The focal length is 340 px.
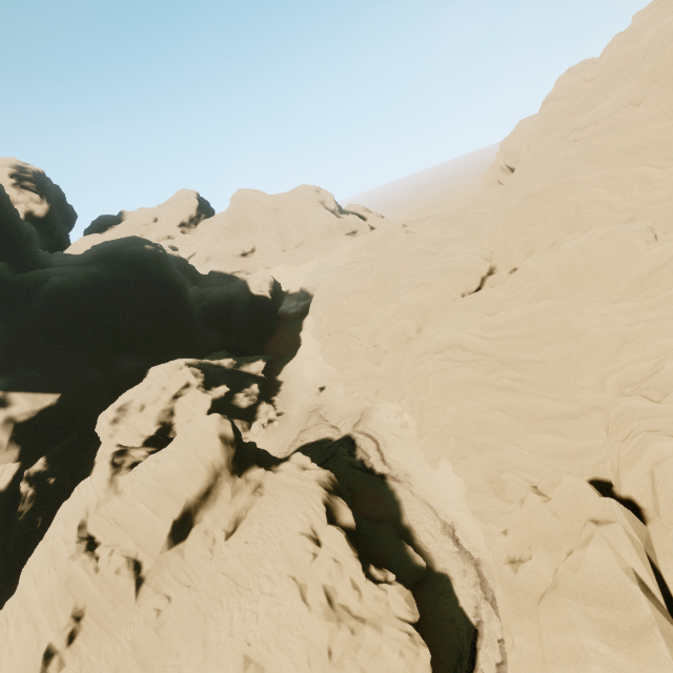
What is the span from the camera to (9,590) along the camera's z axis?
110ft

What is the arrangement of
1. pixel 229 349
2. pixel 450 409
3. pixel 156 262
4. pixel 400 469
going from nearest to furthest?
pixel 450 409 → pixel 400 469 → pixel 156 262 → pixel 229 349

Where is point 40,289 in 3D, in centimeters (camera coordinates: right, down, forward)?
(-4055, -641, 4609)

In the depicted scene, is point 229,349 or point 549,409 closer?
point 549,409

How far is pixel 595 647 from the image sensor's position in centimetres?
446

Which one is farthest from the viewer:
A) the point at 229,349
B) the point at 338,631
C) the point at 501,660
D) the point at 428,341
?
the point at 229,349

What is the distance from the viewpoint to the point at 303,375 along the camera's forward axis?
171ft

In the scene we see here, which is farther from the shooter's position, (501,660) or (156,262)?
(156,262)

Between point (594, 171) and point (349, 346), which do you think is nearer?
point (594, 171)

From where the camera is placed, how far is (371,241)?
47156mm

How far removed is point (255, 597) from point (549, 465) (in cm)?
1754

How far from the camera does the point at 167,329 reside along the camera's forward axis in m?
51.8

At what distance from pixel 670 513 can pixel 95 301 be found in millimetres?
59923

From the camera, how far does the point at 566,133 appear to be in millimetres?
29359

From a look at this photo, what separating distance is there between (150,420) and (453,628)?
106 ft

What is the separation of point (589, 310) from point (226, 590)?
26.1m

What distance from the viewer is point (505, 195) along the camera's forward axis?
32.6 m

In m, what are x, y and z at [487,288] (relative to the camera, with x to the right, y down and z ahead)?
(13.50, -4.28, 30.09)

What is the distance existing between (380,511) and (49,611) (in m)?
20.0

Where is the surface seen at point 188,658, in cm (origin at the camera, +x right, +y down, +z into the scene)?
(-680, 1483, 1548)

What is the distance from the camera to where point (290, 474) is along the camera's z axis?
2506 cm

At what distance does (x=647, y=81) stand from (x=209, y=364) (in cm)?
5249

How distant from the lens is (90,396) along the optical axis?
4191cm
